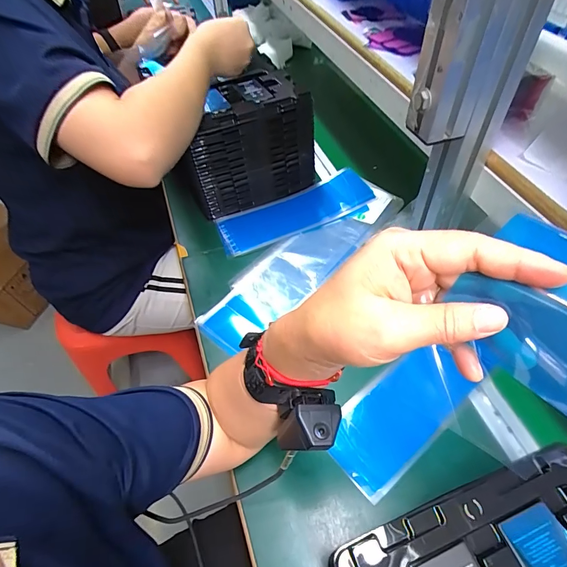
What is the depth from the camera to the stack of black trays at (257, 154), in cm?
61.7
